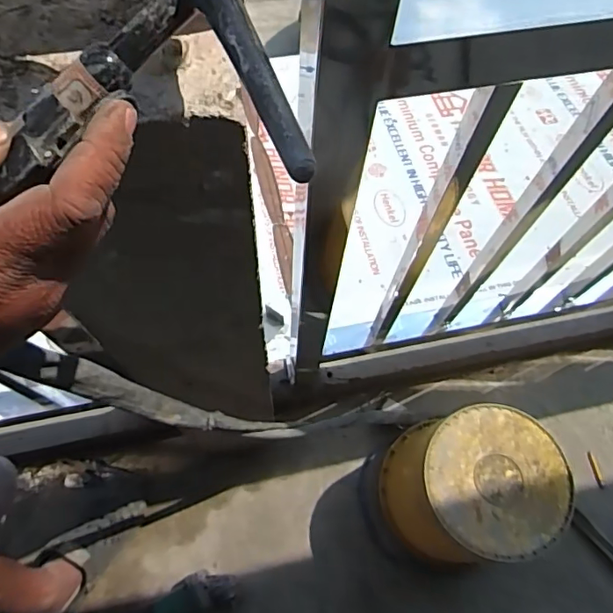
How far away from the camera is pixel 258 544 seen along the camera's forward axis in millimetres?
1061

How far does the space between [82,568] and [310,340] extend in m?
0.615

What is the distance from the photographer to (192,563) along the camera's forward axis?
3.383ft

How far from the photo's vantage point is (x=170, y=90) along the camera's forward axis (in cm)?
25.6

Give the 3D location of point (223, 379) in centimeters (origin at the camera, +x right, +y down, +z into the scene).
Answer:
(-10.0, 8.8, 63.2)

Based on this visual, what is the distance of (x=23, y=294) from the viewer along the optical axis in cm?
20.1

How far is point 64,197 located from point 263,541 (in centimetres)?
102.0

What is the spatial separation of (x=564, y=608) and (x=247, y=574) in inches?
24.35

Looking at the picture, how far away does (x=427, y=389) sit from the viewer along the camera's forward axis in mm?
1195

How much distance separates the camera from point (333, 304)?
4.094 feet

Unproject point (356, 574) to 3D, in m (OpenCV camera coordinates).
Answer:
(0.098, 0.532, 1.040)

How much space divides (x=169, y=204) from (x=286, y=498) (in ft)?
3.013

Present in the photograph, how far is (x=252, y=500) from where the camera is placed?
1097 mm

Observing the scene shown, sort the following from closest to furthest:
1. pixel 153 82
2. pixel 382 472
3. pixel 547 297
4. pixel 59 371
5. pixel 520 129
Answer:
pixel 153 82, pixel 59 371, pixel 547 297, pixel 382 472, pixel 520 129

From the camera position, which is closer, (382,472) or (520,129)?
(382,472)

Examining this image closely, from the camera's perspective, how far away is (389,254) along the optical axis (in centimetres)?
138.8

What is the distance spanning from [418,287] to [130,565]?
889mm

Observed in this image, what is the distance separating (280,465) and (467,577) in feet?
1.384

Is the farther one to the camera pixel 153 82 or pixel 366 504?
pixel 366 504

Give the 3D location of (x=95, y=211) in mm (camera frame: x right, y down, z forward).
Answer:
(-77, -35, 192)

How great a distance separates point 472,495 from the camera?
82.5cm

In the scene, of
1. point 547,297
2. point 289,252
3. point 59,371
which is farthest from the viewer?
point 289,252
